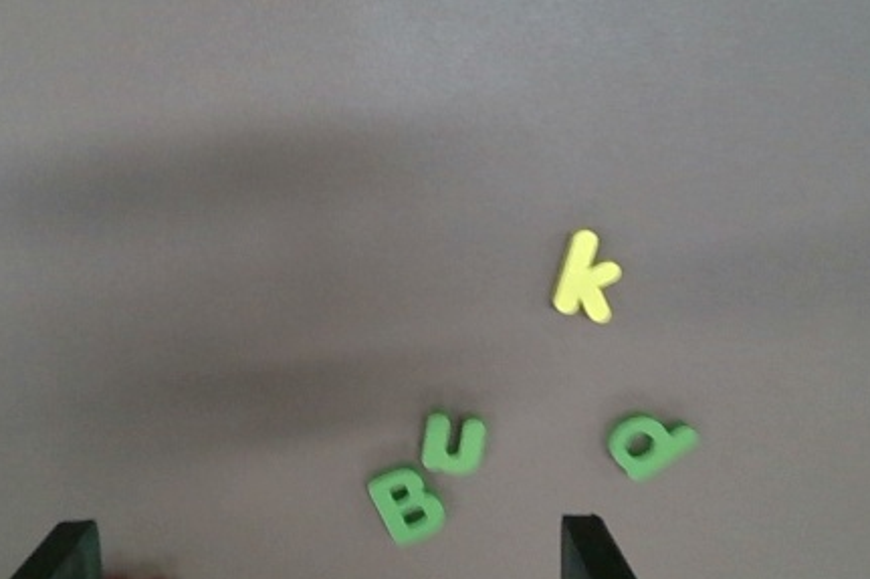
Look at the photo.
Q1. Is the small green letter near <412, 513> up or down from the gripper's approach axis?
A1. To aim directly at the small green letter near <412, 513>, the end effector must shift, in its own frame, down.

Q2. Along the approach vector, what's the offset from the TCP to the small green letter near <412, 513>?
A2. Around 15.5 centimetres to go.

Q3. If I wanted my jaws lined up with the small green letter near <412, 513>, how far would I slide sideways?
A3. Roughly 2.5 centimetres right for the small green letter near <412, 513>.

